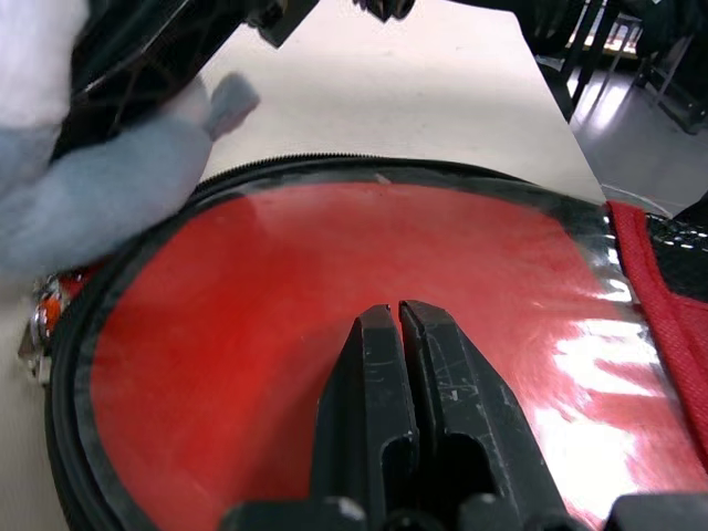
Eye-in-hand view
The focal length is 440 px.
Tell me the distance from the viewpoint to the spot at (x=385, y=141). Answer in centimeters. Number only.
21.5
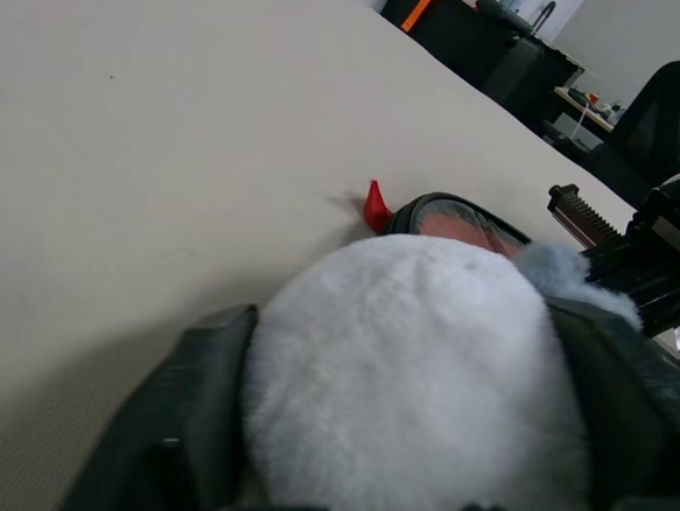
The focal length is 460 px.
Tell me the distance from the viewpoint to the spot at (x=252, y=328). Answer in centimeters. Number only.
9.4
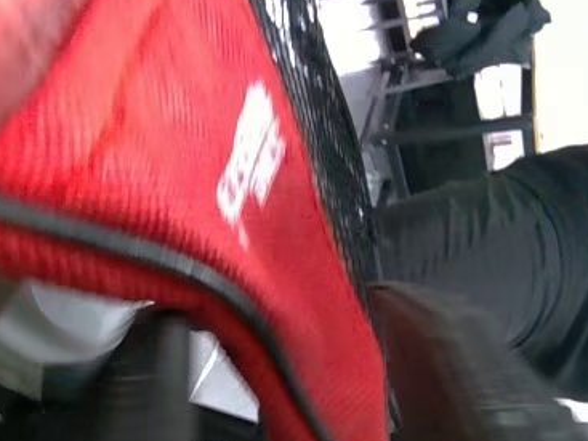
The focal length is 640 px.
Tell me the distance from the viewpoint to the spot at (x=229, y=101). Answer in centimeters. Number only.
11.1
